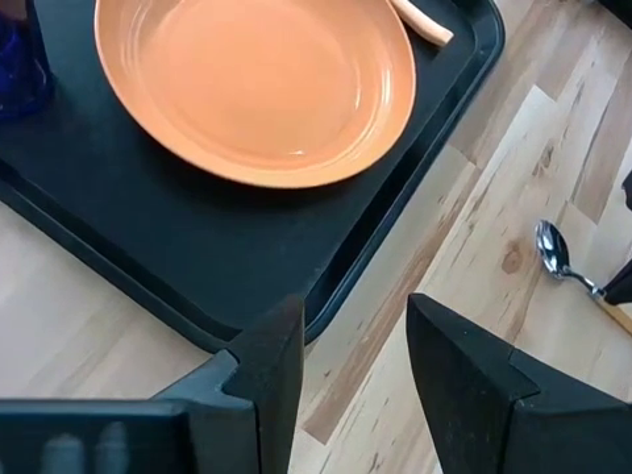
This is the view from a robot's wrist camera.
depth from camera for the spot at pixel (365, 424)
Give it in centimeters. 30.1
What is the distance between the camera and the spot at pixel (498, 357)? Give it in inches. 2.8
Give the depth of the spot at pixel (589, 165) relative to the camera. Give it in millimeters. 452
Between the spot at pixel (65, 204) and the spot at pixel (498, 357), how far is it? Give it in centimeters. 29.5
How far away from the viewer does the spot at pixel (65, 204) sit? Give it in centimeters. 28.5
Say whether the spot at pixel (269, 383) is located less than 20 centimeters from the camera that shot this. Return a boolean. true
